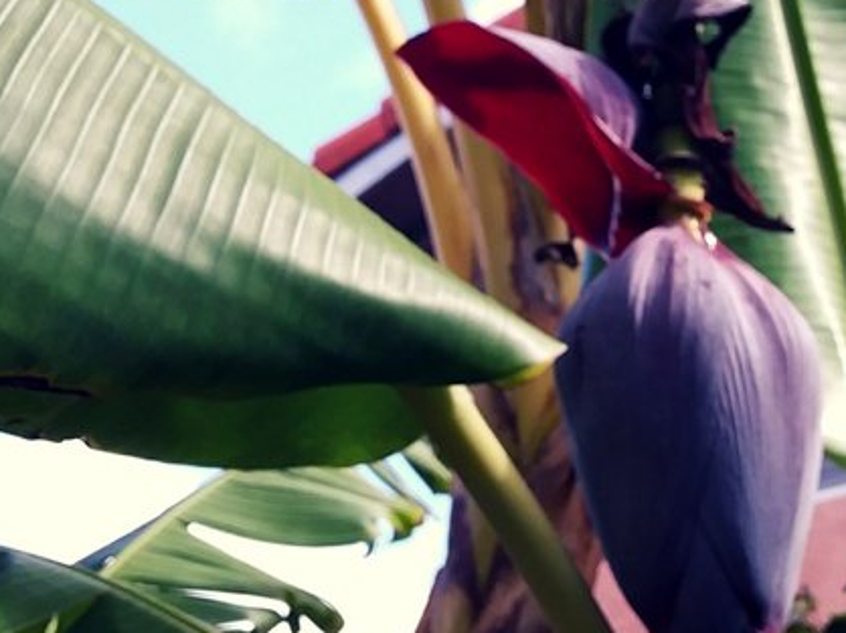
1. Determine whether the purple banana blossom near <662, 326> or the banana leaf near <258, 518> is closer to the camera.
The purple banana blossom
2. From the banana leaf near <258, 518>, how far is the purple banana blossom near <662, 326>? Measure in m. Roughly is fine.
1.2 meters
